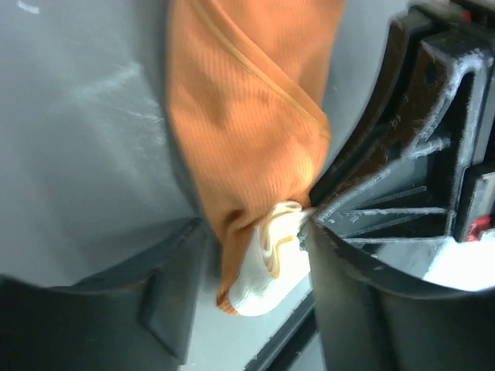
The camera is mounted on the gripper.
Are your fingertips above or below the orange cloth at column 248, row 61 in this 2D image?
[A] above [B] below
[B]
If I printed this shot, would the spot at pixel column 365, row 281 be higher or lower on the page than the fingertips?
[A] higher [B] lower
[B]
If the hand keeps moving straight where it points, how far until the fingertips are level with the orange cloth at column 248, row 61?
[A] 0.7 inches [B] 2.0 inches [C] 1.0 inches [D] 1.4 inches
[D]
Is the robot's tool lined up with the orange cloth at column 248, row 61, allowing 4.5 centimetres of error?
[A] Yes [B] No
[B]
